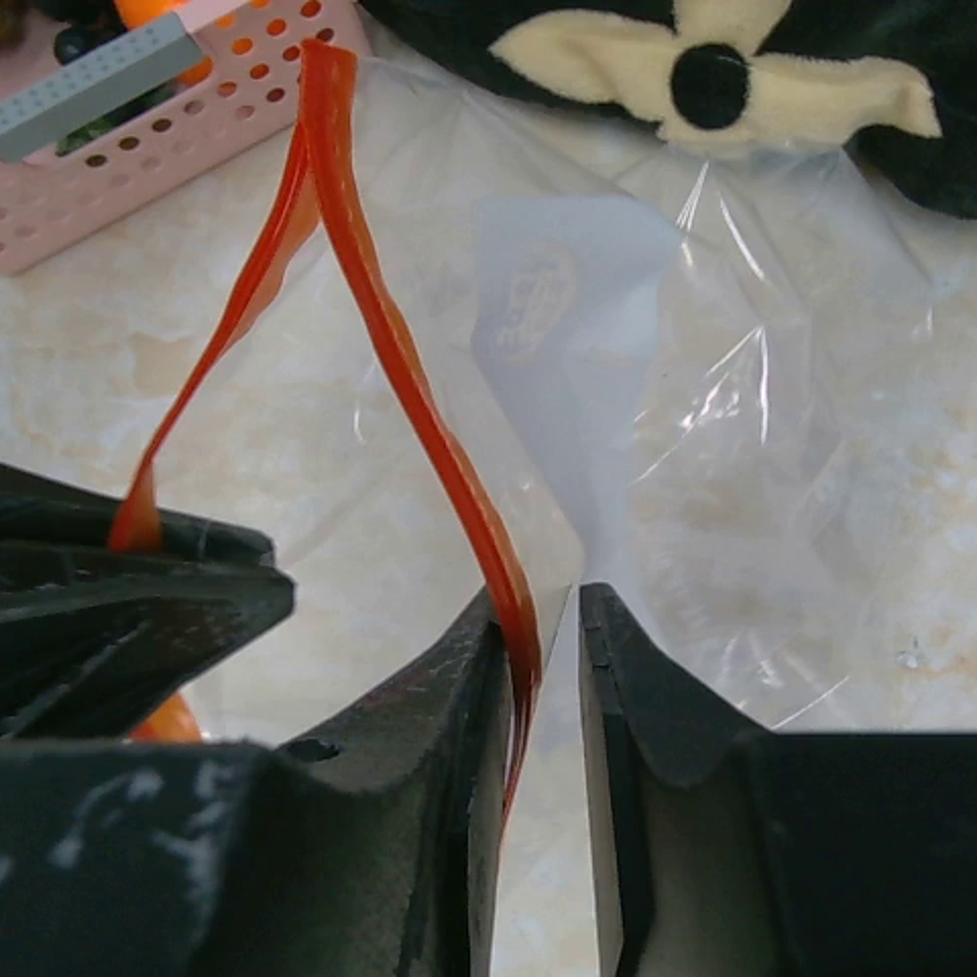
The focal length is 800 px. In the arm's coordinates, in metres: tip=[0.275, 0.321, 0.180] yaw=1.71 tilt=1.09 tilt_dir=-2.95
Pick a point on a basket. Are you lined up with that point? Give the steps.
Basket: at (5, 202)
Where the gripper would land if it went straight down: (588, 636)
Error right in the image ≈ -0.222 m
Error up in the image ≈ 0.161 m
Image right, in the arm's axes = (cos(yaw), sin(yaw)) = (cos(1.71), sin(1.71)) = (-0.139, 0.990)
Image up, in the arm's axes = (-sin(yaw), cos(yaw)) = (-0.990, -0.139)
Move = error right · image right + error up · image up = -0.222 · (-0.139, 0.990) + 0.161 · (-0.990, -0.139) = (-0.129, -0.242) m
Goal = tip + move = (0.275, 0.321) + (-0.129, -0.242) = (0.146, 0.079) m
Length of the move = √((-0.129)² + (-0.242)²) = 0.274 m
Lined up (within 0.02 m)? 0.274 ≥ 0.02, so no
